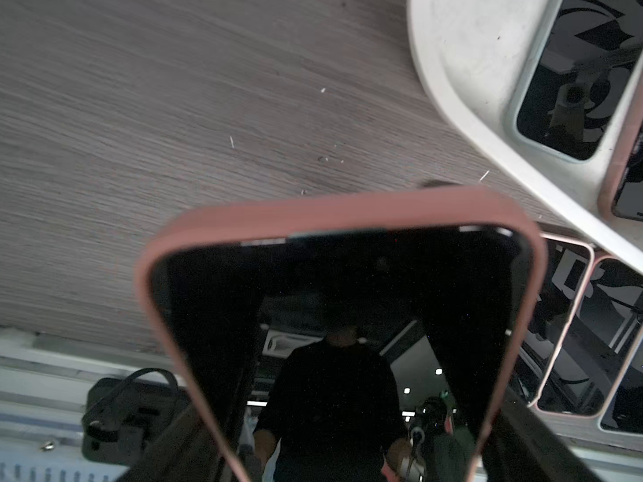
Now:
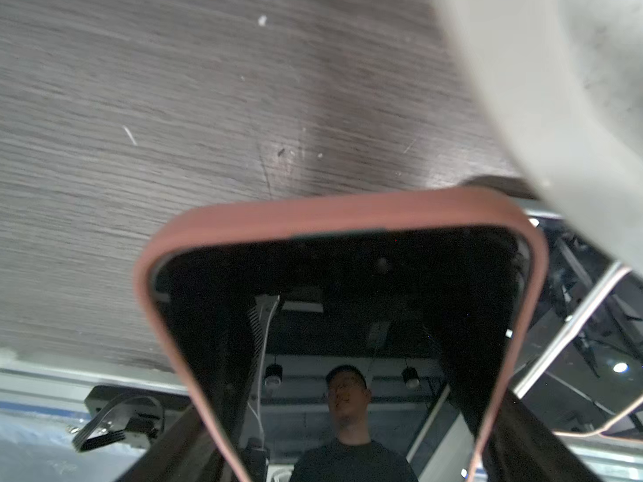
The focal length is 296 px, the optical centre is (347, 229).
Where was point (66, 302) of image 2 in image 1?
[125, 273]
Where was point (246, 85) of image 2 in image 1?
[308, 122]
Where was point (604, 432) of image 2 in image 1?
[540, 410]
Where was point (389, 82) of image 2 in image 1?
[381, 127]
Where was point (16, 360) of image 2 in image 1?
[35, 345]
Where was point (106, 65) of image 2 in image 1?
[235, 105]
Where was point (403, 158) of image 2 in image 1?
[387, 168]
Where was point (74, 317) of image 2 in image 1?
[123, 290]
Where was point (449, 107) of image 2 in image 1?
[410, 142]
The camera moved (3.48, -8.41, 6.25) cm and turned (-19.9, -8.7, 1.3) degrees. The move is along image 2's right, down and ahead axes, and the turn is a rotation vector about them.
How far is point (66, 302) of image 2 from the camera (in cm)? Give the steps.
Match in image 1: (125, 273)
Lens distortion: small
With the camera's turn undone = (125, 273) rotated by (19.9, 8.7, -1.3) degrees = (187, 174)
Parallax in y = 174 - 302 = -128 px
Pixels from centre = 174 - 229 = -55 px
Depth = (focal length * move down - pixels from centre * move ahead) / parallax = (296 * (-8.41) - (-55) * 6.25) / (-128) = (-2489.36 - (-343.75)) / (-128) = -2145.61 / (-128) = 16.8 cm
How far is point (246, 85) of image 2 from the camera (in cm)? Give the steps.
Match in image 1: (308, 122)
Lens distortion: small, but non-square pixels can throw off triangulation
Depth by eye ~ 10.3 cm
